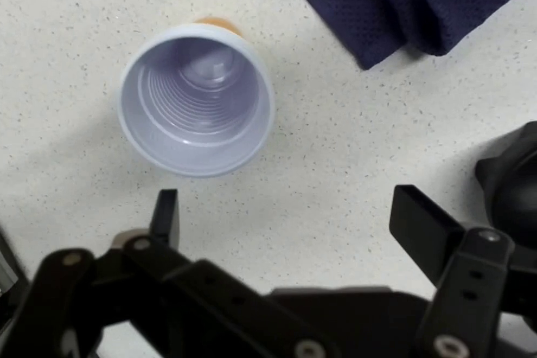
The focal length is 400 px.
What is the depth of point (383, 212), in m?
0.41
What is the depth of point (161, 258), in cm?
10.9
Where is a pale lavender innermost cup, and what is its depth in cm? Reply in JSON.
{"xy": [199, 113], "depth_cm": 30.5}
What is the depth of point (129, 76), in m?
0.25
